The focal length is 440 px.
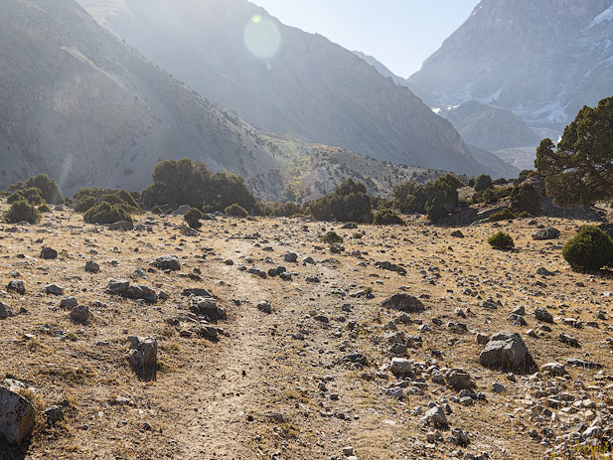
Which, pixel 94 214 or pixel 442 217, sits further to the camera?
pixel 442 217

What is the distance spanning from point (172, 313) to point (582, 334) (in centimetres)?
1080

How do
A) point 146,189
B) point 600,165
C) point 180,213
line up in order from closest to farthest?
point 600,165 → point 180,213 → point 146,189

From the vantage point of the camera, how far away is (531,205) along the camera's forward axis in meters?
40.3

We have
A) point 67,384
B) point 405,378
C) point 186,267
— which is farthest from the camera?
point 186,267

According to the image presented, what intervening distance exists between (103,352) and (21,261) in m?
6.88

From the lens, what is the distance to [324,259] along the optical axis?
23200mm

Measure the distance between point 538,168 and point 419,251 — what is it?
11423 millimetres

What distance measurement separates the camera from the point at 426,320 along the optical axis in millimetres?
12988

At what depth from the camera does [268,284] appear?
677 inches

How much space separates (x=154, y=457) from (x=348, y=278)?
1331cm

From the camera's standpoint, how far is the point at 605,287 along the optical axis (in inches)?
671

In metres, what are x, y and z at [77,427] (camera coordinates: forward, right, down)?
(6.57, -3.30, 2.83)

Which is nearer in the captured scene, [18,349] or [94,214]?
[18,349]

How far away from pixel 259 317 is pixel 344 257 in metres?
11.7

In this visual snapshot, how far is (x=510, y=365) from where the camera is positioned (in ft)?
31.9

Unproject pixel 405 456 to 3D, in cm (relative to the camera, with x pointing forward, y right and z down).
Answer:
(679, 147, 335)

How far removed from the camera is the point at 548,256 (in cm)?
2367

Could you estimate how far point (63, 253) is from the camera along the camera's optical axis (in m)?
16.1

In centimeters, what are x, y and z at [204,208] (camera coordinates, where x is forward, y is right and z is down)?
(5102, -1193, -262)

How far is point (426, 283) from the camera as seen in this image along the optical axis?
1797 centimetres

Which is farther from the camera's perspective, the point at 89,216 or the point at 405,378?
the point at 89,216

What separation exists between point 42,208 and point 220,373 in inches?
1561
